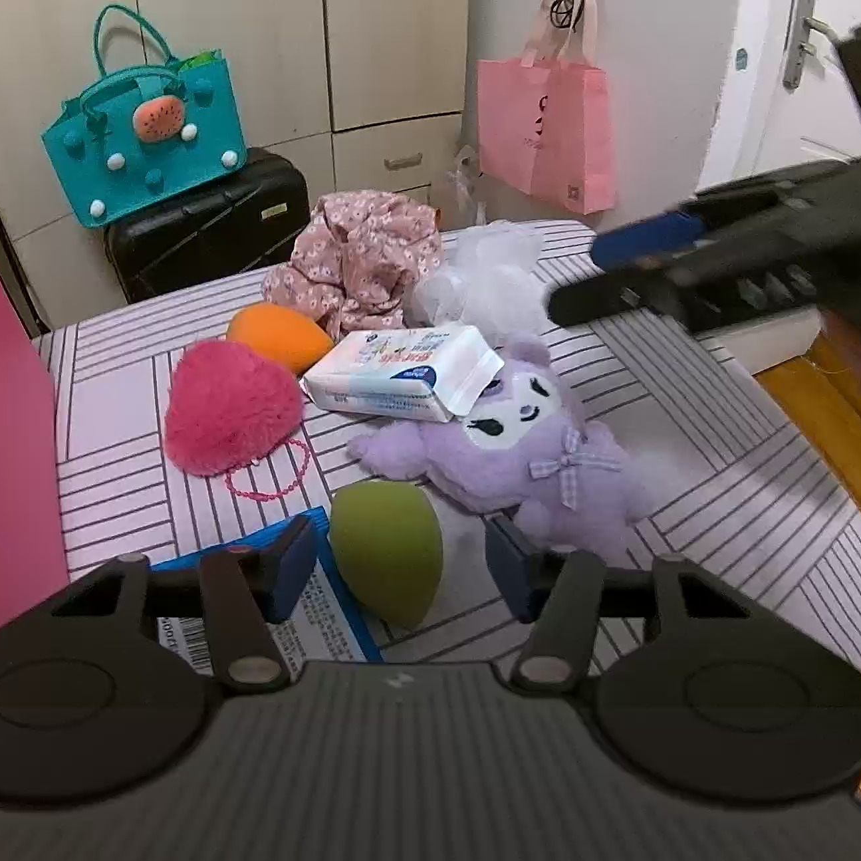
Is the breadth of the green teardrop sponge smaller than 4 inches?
Yes

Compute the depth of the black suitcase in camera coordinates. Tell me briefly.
The depth is 28.6 inches.

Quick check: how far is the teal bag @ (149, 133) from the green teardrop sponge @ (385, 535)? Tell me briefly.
26.5 inches or so.

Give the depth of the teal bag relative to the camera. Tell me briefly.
21.8 inches, roughly.

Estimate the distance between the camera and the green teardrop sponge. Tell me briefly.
Depth: 6.4 inches.

